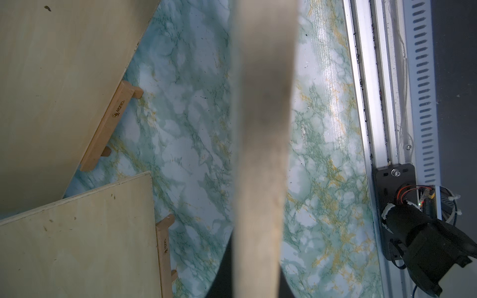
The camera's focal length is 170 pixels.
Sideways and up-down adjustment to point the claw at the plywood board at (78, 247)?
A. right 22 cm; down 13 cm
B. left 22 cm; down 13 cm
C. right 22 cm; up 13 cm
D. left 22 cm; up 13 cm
B
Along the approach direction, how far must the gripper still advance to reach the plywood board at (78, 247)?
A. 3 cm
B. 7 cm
B
